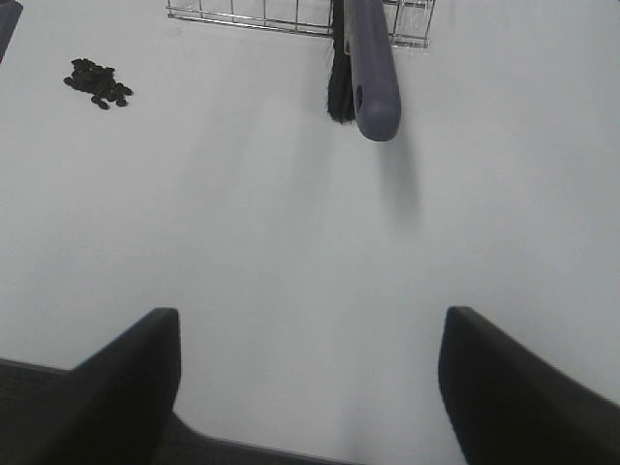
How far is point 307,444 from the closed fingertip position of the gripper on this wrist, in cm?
23.1

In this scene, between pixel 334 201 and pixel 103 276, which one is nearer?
pixel 103 276

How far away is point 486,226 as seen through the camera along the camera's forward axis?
418mm

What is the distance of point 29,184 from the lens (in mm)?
424

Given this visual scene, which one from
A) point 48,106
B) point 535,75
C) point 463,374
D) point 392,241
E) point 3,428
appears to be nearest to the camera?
point 3,428

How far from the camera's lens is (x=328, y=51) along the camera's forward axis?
0.54 meters

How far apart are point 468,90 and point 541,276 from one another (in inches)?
8.55

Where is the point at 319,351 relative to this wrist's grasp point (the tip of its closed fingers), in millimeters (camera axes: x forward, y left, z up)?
(233, -6, -67)

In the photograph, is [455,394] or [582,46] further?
[582,46]

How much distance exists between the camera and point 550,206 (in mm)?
432

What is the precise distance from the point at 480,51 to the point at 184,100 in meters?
0.33

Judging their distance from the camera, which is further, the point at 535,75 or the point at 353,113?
the point at 535,75

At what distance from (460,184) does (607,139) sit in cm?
16.5

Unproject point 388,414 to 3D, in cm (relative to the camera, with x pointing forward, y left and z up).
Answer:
(33.1, -5.3, -13.5)

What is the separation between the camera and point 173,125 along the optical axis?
469 millimetres

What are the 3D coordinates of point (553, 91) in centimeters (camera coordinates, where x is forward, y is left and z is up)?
(51.5, -25.6, 13.1)

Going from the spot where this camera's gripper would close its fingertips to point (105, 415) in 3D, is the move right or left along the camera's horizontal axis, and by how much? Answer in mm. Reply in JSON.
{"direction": "left", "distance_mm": 33}

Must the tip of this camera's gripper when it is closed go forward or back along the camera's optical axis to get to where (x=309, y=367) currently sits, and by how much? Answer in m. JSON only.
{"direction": "forward", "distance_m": 0.226}

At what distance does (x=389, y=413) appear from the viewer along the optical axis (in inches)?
13.05

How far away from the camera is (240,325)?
0.36 m

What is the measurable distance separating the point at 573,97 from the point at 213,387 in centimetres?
45.3

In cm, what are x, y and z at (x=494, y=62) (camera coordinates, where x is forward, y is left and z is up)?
(53.8, -20.3, 16.9)

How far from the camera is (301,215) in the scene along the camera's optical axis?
1.369 feet

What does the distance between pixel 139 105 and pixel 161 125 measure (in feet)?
0.12

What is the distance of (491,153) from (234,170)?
243 millimetres

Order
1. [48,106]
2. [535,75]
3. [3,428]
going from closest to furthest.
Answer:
[3,428] < [48,106] < [535,75]

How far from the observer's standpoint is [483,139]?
0.47 metres
